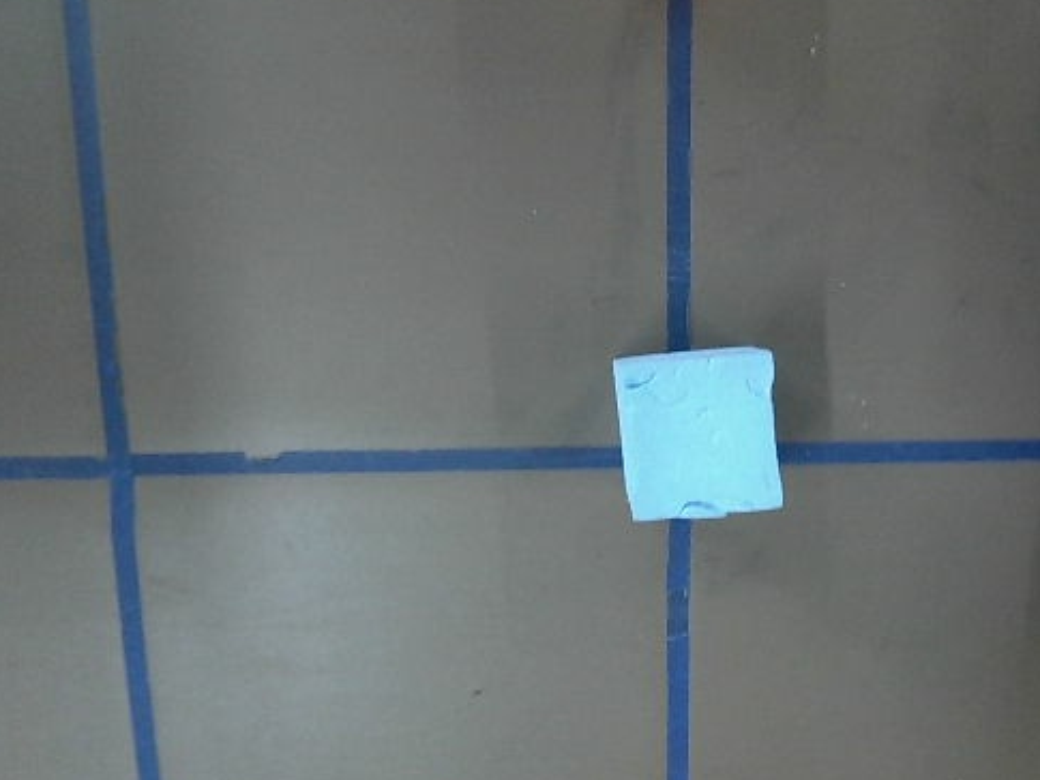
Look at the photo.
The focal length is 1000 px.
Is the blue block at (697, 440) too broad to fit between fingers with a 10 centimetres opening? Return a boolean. False
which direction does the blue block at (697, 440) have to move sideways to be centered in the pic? Left
